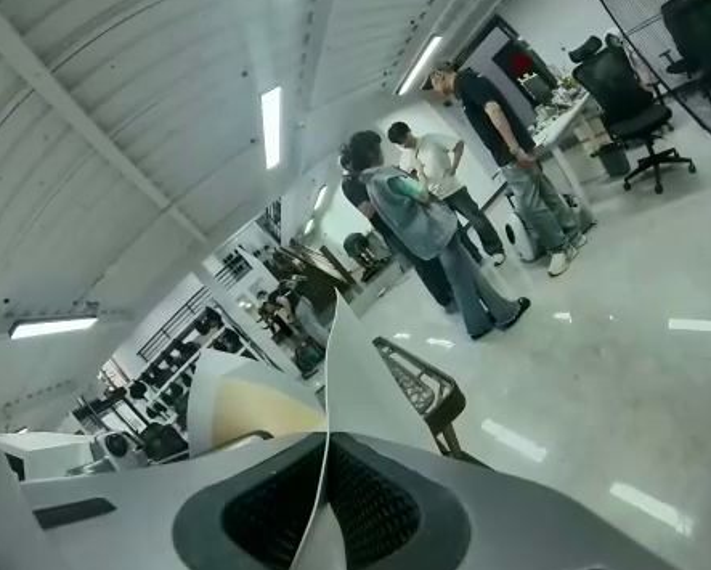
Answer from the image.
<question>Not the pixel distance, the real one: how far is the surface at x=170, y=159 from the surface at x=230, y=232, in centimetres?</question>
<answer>~202.9 cm</answer>
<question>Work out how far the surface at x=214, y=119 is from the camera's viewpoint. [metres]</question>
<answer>~1.982 m</answer>
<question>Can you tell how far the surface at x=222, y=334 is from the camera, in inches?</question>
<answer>~126.7 in</answer>
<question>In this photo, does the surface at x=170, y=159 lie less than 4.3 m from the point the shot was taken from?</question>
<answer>Yes</answer>
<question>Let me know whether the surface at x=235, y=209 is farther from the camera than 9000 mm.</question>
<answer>No</answer>
